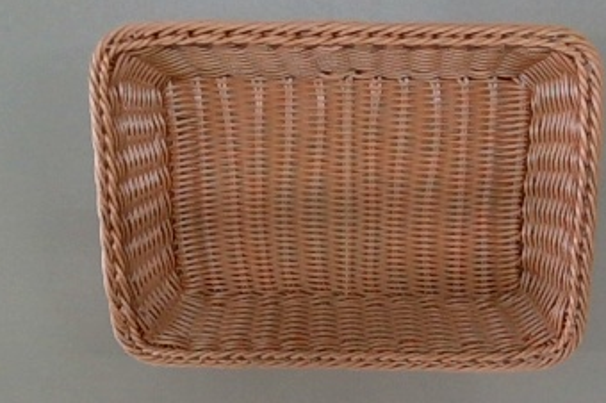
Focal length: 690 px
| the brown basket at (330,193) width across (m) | 0.240 |
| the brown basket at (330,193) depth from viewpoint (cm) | 53.4 |
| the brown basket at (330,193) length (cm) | 34.0 |
